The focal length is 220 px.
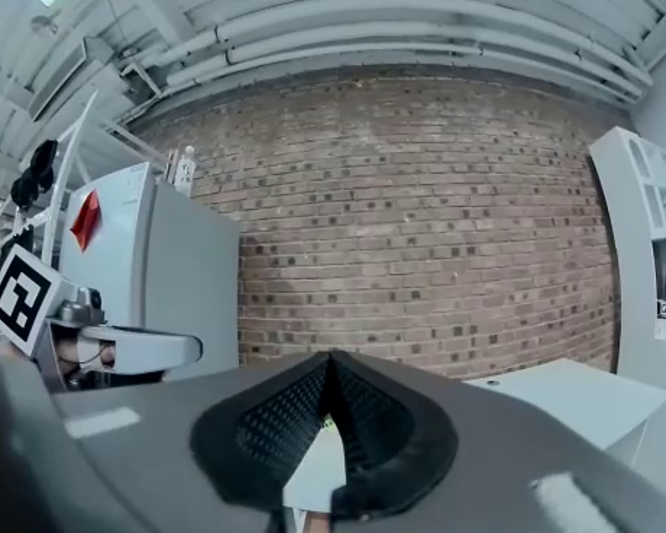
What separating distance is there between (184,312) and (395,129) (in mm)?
1211

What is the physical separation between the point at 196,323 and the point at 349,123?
1144 millimetres

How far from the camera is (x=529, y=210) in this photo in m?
0.851

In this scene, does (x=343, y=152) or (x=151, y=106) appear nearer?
(x=343, y=152)

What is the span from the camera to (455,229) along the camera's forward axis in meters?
0.900

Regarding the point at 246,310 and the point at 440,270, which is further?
the point at 246,310

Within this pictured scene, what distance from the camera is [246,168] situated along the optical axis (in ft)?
3.466

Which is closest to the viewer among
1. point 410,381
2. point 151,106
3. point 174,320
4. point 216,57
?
point 410,381

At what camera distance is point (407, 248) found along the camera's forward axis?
92.2 cm

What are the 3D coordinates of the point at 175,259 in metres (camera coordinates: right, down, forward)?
(-0.462, -0.011, 0.561)

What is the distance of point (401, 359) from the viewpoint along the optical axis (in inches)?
34.95

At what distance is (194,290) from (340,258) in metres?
0.590

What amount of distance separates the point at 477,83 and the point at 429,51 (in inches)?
15.00

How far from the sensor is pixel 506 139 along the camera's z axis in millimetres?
886

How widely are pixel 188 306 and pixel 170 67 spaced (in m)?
1.723

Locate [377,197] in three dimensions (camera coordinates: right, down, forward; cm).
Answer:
(20.4, -31.4, 95.6)

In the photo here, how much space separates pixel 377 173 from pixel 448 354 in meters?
0.883

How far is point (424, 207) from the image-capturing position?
92.4 cm

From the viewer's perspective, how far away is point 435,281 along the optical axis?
35.31 inches

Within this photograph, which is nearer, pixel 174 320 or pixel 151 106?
pixel 174 320

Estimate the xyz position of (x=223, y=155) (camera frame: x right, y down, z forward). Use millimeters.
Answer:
(-639, -634, 1088)

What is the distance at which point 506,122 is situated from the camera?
89.0cm

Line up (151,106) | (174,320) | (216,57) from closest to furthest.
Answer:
(174,320) → (216,57) → (151,106)
